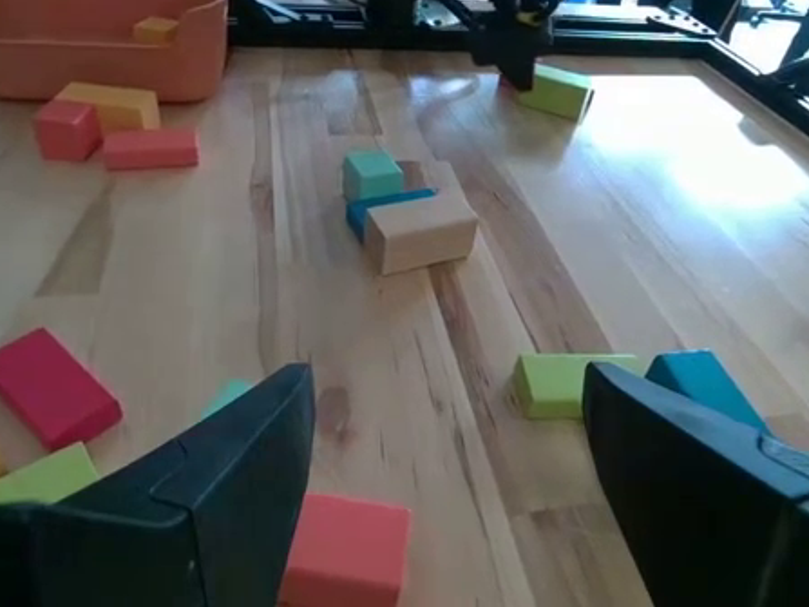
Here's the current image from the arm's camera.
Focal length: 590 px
Operator: If a cursor that belongs on the tan block at (418, 231) sat on the red block at (57, 395) instead, which way would it be off, right or left?
Robot: left
Operator: If the tan block at (418, 231) were moved to the other side of the red block at (57, 395), which way would it travel in the picture, left or right?
Robot: left
Operator: If the items were listed from top to bottom as they appear in the image, would the tan block at (418, 231) come after the red block at (57, 395)?
Robot: no
Operator: Cutting a taut straight cable from the camera to each object, which object, the red block at (57, 395) or the teal cube at (375, 176), gets the longer cable?
Robot: the teal cube
Operator: Would a student be correct in claiming the camera is closer to the red block at (57, 395) than to the teal cube at (375, 176)?
Robot: yes
